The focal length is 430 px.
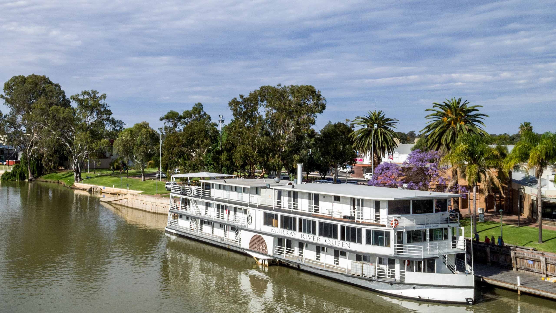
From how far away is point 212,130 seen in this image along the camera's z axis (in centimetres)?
7888

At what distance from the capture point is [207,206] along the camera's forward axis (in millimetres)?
45750

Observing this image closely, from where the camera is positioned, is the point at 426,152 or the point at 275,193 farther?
the point at 426,152

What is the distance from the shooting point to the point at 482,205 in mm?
53656

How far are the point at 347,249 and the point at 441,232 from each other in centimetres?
701

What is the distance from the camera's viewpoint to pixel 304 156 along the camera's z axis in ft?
262

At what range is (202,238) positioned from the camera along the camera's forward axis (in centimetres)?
4444

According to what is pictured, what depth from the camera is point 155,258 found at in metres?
40.6

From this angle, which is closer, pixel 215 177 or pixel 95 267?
pixel 95 267

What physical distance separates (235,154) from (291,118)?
1064cm

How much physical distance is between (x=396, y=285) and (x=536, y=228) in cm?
2156

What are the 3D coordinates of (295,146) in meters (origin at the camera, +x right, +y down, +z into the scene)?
(2.90, -1.62, 71.38)

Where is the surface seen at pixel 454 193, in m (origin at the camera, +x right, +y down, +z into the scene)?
(20.01, 4.15, 48.28)

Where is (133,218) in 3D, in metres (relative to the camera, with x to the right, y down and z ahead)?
(-21.22, 9.11, 62.25)

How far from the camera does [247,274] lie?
117 ft

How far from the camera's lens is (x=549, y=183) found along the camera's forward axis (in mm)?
49094

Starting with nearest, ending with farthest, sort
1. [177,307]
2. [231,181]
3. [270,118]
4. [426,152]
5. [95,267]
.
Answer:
[177,307], [95,267], [231,181], [426,152], [270,118]

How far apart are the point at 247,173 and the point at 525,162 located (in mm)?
44684

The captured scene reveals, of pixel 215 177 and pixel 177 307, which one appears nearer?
pixel 177 307

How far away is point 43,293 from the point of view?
30641 millimetres

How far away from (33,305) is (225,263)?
15.6 metres

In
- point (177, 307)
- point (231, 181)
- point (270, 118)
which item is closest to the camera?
point (177, 307)

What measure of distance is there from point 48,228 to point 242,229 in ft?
92.6
